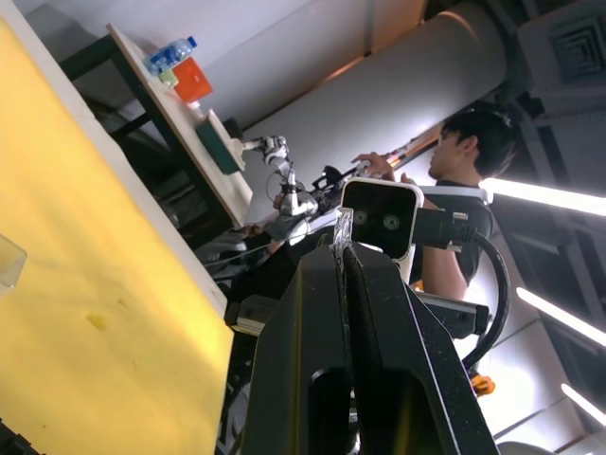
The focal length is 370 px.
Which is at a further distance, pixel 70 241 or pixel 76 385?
pixel 70 241

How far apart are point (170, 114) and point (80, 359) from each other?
108.2 cm

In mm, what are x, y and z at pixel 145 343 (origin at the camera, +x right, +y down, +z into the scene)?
(-145, 108, 341)

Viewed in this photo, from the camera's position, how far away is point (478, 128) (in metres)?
0.998

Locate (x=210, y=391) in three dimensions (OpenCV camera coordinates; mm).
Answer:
(-100, 179, 402)

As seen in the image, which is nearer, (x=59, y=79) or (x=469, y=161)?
(x=59, y=79)

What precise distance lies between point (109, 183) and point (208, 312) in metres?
0.222

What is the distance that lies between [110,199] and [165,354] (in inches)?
8.16

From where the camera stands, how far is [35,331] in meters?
0.234

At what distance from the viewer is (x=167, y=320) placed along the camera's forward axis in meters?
0.403

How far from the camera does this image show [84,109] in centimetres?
57.2

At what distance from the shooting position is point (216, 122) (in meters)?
1.524

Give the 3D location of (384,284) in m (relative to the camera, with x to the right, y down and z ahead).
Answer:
(0.016, 0.011, 0.073)

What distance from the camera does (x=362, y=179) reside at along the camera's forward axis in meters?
0.225

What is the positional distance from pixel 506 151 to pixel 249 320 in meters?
1.029

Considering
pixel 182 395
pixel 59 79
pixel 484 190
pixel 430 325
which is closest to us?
pixel 430 325

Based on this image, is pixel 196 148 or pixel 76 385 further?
pixel 196 148

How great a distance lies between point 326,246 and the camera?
0.089 m

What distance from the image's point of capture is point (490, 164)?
1000mm

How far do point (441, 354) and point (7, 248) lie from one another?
0.255 m

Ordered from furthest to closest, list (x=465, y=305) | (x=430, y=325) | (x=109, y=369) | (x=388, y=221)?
(x=109, y=369), (x=388, y=221), (x=465, y=305), (x=430, y=325)

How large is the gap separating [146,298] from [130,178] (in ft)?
0.871

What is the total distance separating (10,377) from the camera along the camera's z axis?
0.201 meters
